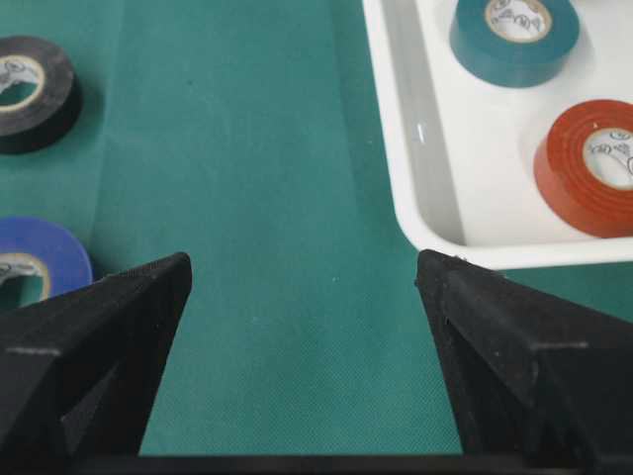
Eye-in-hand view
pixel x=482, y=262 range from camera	27.5 cm.
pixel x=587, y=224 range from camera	31.7 cm.
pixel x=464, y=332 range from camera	11.9 cm.
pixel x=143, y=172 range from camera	33.4 cm.
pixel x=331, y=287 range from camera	30.9 cm.
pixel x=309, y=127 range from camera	35.0 cm.
